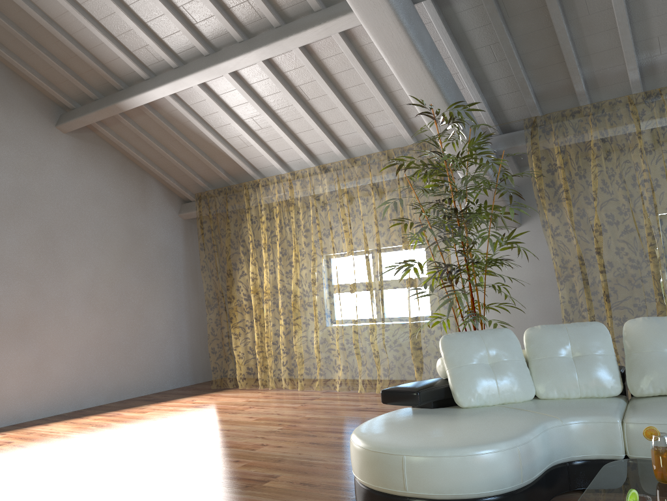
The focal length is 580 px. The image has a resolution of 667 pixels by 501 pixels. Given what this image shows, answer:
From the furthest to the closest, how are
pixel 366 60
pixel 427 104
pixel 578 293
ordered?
pixel 578 293
pixel 366 60
pixel 427 104

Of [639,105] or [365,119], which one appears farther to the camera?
[639,105]

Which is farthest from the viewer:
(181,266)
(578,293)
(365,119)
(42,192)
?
(578,293)

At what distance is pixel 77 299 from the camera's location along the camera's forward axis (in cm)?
668

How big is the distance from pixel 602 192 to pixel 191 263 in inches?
301

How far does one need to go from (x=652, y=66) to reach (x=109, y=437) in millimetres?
5544

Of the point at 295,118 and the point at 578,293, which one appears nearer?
the point at 295,118

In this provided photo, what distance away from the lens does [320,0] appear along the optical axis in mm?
4763

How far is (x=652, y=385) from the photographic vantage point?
3.04 meters

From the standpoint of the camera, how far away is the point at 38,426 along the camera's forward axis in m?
5.73

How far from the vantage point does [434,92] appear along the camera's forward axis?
4.69 metres

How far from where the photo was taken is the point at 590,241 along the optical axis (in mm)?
11085

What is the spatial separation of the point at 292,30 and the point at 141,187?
144 inches

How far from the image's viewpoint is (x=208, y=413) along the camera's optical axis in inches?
226

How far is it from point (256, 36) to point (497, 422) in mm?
3900

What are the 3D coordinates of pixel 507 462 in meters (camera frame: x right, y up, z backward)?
(0.73, -0.89, -2.43)

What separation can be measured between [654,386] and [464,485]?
1.34 metres

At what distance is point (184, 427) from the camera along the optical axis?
512cm

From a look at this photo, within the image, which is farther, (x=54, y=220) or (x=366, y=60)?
(x=54, y=220)

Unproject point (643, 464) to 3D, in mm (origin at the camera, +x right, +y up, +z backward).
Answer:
(1197, -827, -2232)

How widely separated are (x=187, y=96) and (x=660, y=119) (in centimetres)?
783

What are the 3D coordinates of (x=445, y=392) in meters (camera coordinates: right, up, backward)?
(0.63, -0.80, -3.26)

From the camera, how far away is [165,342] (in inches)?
302
